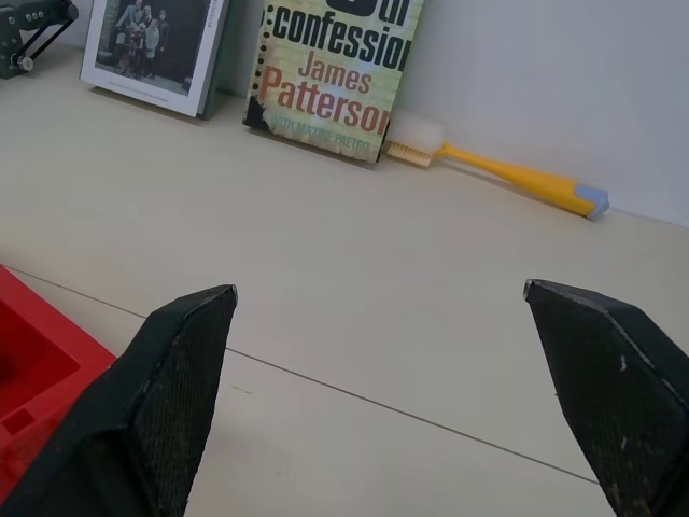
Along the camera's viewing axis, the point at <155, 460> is six centimetres out.
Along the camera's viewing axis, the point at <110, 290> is twenty-eight centimetres out.
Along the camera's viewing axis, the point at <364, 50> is forty-six centimetres out.
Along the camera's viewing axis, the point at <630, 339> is seven centimetres out.
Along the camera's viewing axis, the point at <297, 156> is fifty-one centimetres out.
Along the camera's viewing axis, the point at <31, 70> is fifty-four centimetres out.
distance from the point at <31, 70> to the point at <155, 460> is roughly sixty-seven centimetres
